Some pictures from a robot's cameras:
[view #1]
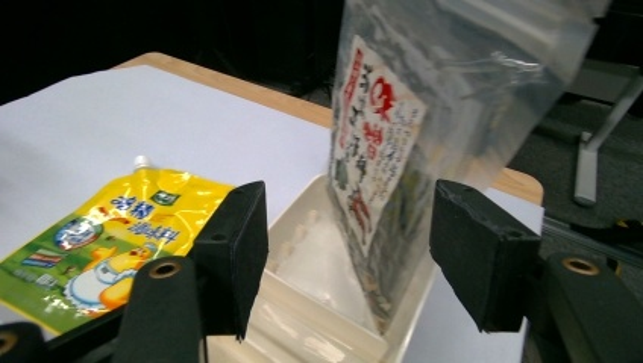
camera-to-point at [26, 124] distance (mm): 491
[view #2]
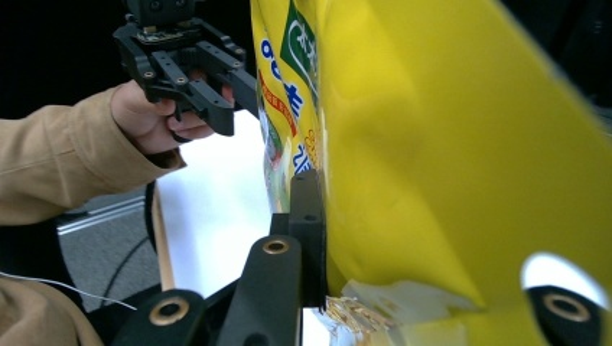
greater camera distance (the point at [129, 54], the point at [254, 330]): point at [129, 54]
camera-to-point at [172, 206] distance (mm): 416
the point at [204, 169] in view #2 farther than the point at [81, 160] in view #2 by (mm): 175
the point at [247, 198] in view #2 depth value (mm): 420
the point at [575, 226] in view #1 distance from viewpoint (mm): 1184
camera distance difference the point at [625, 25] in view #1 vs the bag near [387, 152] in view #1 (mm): 1078
